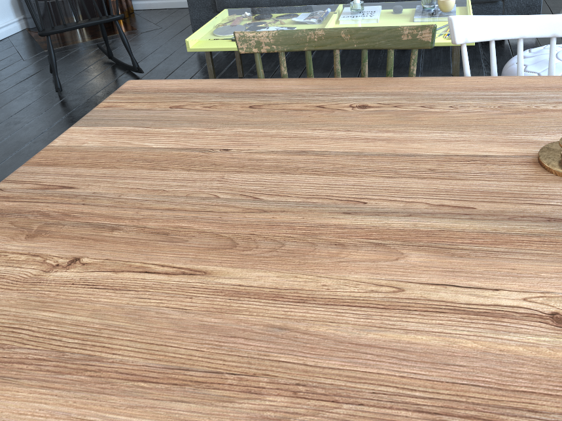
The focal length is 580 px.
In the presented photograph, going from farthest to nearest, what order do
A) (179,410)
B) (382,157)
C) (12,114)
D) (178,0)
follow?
(178,0), (12,114), (382,157), (179,410)

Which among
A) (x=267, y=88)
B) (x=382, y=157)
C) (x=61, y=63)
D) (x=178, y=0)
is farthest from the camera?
(x=178, y=0)

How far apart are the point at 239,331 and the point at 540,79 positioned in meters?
0.86

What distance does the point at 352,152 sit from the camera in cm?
99

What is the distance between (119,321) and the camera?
71 centimetres

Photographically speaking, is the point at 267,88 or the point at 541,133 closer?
the point at 541,133

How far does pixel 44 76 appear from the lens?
3.86m

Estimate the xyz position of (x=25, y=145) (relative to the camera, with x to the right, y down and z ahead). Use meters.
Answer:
(-1.29, -0.33, 2.93)

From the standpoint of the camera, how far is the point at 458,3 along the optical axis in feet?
36.8

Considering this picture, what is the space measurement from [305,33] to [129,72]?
8.80ft

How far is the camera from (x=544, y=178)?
86 centimetres

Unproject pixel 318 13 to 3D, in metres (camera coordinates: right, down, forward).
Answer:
(0.74, -3.90, 11.02)

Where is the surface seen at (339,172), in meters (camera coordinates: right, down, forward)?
(0.10, -0.06, 0.94)

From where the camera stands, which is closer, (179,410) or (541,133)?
(179,410)

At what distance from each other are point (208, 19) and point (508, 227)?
3.60 metres

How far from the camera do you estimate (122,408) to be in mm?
603

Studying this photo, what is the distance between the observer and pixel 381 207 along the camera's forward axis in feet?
2.77

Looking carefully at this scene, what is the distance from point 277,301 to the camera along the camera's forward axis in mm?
705

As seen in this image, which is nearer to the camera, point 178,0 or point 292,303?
point 292,303

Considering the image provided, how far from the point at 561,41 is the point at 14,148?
3.16 metres

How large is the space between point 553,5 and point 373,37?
3.46 meters

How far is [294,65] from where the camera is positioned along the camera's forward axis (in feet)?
11.5

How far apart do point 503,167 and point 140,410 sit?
2.06 ft
